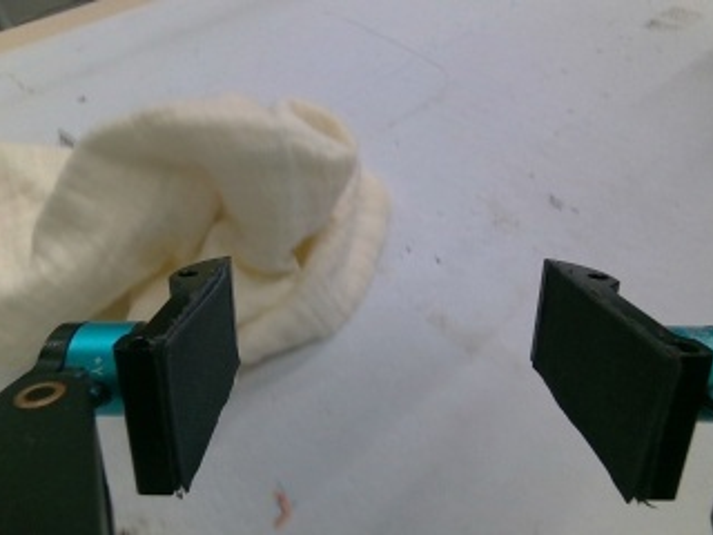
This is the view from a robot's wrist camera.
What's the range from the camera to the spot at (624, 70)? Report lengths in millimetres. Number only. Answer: 330
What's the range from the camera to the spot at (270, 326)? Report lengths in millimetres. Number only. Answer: 180
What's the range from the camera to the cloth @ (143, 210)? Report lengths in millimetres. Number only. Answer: 157
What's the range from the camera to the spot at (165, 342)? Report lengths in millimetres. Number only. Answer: 71
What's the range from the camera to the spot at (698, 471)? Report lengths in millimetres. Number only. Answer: 170
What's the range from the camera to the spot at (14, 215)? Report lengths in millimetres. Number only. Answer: 170
